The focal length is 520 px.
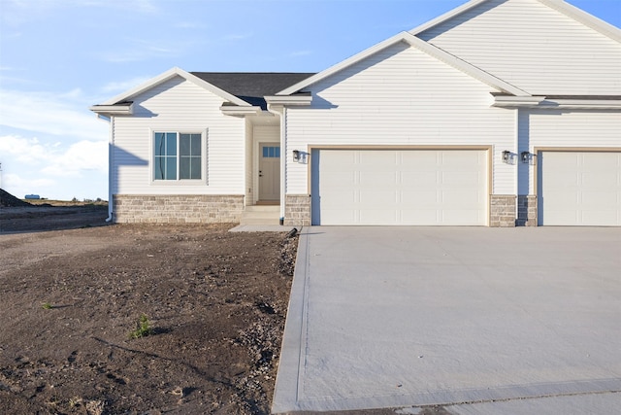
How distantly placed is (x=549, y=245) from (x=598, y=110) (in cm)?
609

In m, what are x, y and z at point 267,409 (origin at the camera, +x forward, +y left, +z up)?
(3.70, 0.31, -1.43)

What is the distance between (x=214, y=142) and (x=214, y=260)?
801 cm

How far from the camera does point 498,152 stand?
14461 mm

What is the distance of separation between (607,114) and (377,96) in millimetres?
6608

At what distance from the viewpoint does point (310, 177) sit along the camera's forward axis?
47.6 feet

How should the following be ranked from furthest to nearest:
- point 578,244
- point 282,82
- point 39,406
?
point 282,82
point 578,244
point 39,406

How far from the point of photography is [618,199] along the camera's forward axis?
1476 cm

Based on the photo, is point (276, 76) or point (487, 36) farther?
point (276, 76)

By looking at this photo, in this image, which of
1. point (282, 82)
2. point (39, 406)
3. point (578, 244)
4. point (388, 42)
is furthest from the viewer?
point (282, 82)

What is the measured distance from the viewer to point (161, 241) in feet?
39.8

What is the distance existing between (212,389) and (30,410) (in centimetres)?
127

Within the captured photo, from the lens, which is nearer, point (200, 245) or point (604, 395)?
point (604, 395)

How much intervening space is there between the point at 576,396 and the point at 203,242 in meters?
9.15

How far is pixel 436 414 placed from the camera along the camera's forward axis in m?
3.57

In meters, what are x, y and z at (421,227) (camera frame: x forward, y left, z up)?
(13.95, -2.97, -0.54)

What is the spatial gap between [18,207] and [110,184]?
14.7 meters

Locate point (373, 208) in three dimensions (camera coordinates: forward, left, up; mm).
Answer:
(14438, -1730, -27)

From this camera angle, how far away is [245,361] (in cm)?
461

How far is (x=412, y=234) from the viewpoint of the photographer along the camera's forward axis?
12.4 m

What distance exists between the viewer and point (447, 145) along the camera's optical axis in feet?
47.3

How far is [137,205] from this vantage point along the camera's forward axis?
1672 centimetres

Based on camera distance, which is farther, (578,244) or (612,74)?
(612,74)
